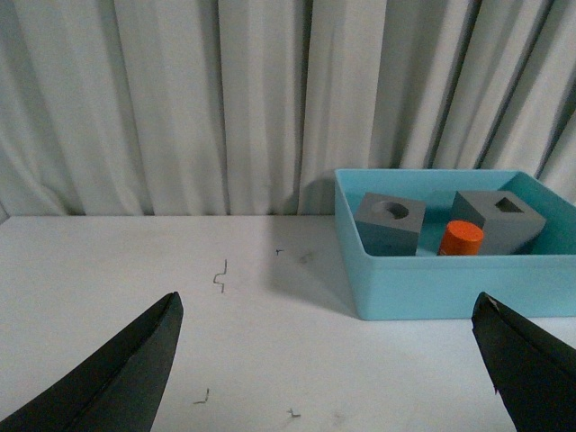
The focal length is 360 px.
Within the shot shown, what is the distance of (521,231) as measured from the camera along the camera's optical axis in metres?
0.487

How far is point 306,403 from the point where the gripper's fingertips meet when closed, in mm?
290

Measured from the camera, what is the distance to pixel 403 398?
353 mm

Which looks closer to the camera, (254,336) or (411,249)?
(254,336)

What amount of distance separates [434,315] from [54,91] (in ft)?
1.899

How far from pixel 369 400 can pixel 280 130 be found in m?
0.383

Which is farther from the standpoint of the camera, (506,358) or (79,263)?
(79,263)

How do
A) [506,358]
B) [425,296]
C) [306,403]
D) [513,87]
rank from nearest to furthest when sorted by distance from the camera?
1. [506,358]
2. [306,403]
3. [425,296]
4. [513,87]

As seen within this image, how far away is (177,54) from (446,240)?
1.425 feet

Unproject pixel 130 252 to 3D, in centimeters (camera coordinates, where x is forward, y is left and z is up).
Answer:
(54.2, 23.9, -4.7)

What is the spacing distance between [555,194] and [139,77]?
23.80 inches

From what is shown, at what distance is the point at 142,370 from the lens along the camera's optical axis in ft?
0.257

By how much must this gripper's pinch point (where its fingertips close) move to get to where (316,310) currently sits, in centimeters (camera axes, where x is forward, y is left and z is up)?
(35.0, -2.7, -9.0)

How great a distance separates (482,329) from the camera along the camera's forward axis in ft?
0.312

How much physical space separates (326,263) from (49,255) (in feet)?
1.351

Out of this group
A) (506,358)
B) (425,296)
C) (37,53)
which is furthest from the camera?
(37,53)

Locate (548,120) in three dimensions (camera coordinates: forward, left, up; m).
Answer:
(0.564, -0.413, 0.160)

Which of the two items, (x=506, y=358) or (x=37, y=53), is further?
(x=37, y=53)

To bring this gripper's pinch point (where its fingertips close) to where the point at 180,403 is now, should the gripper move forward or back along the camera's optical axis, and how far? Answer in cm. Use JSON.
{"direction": "forward", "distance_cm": 24.2}

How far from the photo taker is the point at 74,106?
504mm

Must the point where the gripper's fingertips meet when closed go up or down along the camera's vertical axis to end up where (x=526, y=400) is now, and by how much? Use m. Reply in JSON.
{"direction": "down", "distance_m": 0.019}

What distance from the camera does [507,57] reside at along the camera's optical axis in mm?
498

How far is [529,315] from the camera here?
0.436 metres

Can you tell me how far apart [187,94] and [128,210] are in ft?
0.766

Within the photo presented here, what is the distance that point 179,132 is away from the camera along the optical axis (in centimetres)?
53.5

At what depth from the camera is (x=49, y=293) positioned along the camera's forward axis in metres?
0.468

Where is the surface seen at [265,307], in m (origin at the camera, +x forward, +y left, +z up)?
(0.455, 0.028, -0.109)
